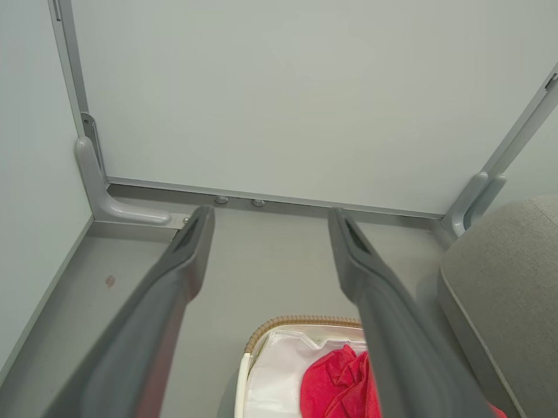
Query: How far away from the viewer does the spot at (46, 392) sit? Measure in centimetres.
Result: 39.7 cm
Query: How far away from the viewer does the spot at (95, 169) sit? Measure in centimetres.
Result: 49.8 cm
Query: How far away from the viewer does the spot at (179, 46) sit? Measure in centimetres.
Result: 49.1 cm
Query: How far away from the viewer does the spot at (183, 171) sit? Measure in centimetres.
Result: 67.0 cm
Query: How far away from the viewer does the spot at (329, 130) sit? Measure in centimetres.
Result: 64.1 cm
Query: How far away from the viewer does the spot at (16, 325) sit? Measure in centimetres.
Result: 35.7 cm
